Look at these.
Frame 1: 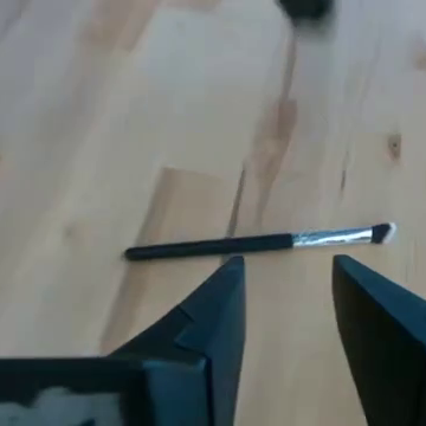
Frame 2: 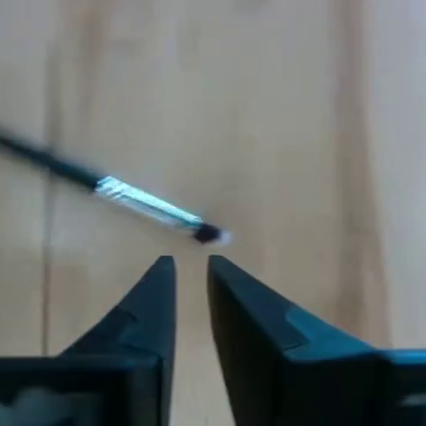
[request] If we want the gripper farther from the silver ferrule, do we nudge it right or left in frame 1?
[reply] Left
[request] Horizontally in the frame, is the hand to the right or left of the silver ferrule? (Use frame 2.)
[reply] Right
